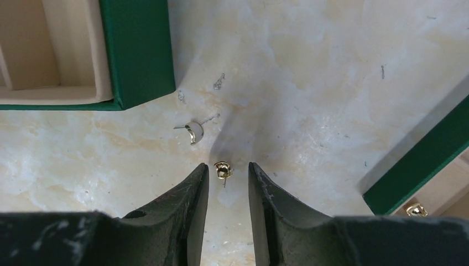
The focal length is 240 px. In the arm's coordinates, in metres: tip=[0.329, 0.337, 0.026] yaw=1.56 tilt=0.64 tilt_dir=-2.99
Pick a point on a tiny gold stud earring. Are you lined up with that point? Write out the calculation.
Tiny gold stud earring: pixel (223, 168)
Spot straight below the gripper: (229, 163)
Offset right in the image ≈ -0.004 m
Offset up in the image ≈ -0.003 m
Image right, in the arm's axes = (cos(yaw), sin(yaw)) = (cos(1.56), sin(1.56)) = (0.011, 1.000)
Image up, in the arm's axes = (-sin(yaw), cos(yaw)) = (-1.000, 0.011)
Move = offset right × image right + offset up × image up = -0.004 × (0.011, 1.000) + (-0.003) × (-1.000, 0.011) = (0.003, -0.004) m
Target = tip + move = (0.329, 0.337) + (0.003, -0.004) = (0.332, 0.333) m
Length of the move = √(0.003² + (-0.004)²) = 0.005 m
Lined up (within 0.02 m)? 0.005 < 0.02, so yes
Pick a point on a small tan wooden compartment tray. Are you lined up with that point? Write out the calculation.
Small tan wooden compartment tray: pixel (52, 45)
Spot straight below the gripper: (229, 163)
Offset right in the image ≈ -0.108 m
Offset up in the image ≈ 0.072 m
Image right, in the arm's axes = (cos(yaw), sin(yaw)) = (cos(1.56), sin(1.56)) = (0.011, 1.000)
Image up, in the arm's axes = (-sin(yaw), cos(yaw)) = (-1.000, 0.011)
Move = offset right × image right + offset up × image up = -0.108 × (0.011, 1.000) + 0.072 × (-1.000, 0.011) = (-0.073, -0.107) m
Target = tip + move = (0.329, 0.337) + (-0.073, -0.107) = (0.256, 0.230) m
Length of the move = √((-0.073)² + (-0.107)²) = 0.130 m
Lined up (within 0.02 m)? 0.130 ≥ 0.02, so no
